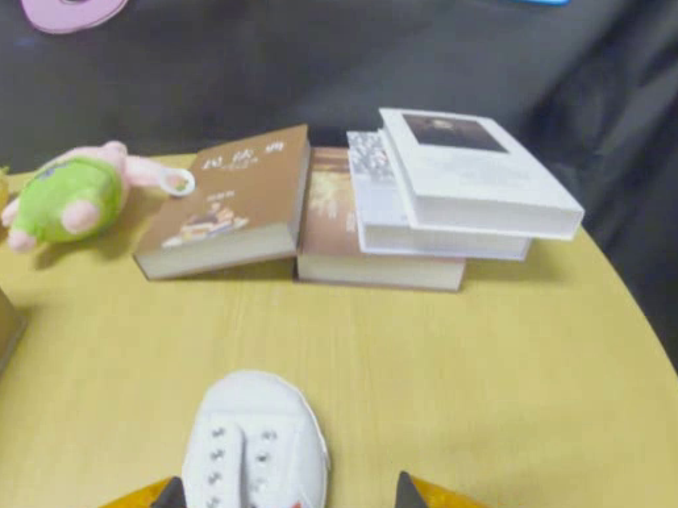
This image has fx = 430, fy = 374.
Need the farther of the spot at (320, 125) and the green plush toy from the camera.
the spot at (320, 125)
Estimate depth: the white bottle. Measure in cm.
no white bottle visible
